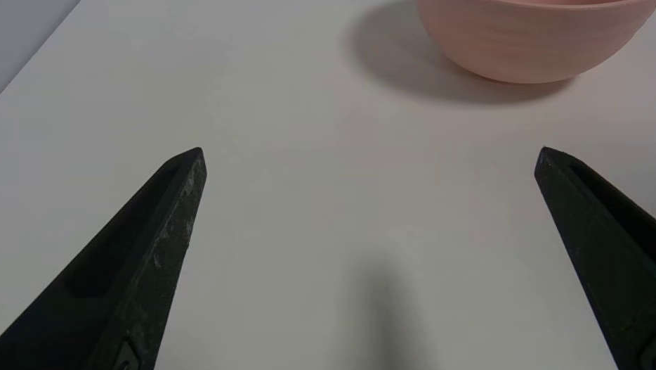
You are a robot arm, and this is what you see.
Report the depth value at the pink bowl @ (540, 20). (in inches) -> 8.2 inches.
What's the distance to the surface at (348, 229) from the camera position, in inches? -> 8.6 inches.
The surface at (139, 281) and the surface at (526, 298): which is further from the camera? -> The surface at (526, 298).
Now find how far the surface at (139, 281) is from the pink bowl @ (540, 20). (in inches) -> 8.1 inches.
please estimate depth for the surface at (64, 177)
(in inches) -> 10.0 inches.
